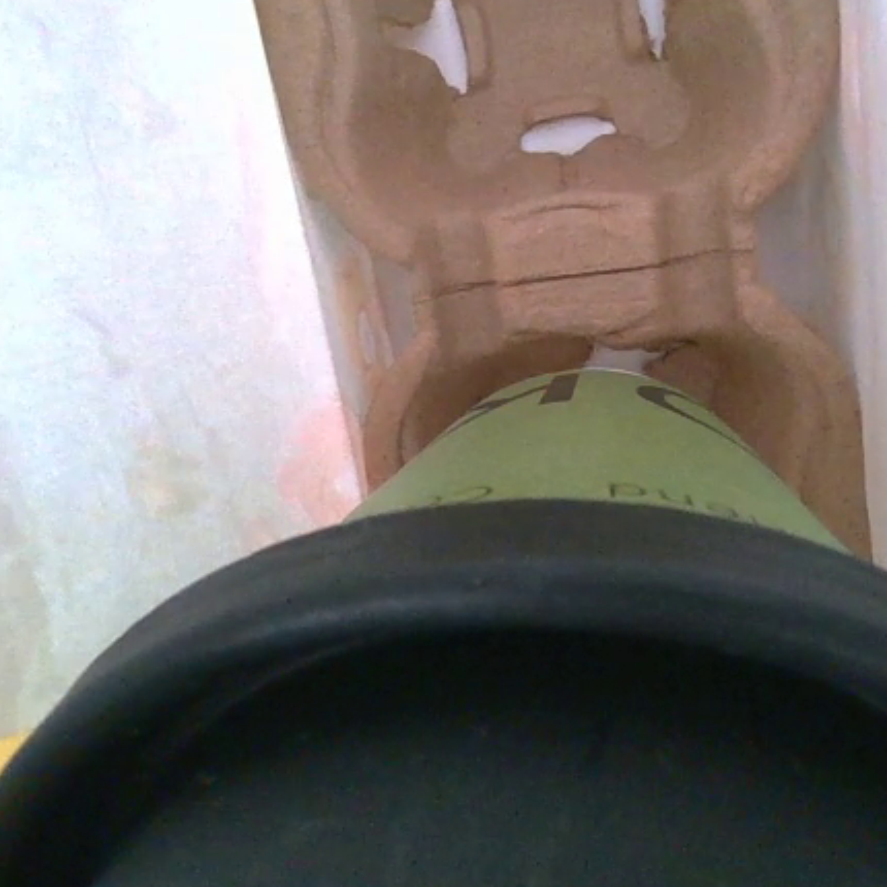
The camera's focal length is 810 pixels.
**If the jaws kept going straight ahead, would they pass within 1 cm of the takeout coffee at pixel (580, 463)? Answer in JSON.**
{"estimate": false}

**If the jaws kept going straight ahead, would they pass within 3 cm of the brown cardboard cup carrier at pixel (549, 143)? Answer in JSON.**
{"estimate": false}

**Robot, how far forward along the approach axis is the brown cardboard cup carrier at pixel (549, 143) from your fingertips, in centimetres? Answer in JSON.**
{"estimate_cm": 13.1}

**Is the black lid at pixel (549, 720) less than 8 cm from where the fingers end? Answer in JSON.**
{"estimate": true}

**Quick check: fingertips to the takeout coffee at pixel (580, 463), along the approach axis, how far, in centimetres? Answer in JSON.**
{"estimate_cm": 1.6}

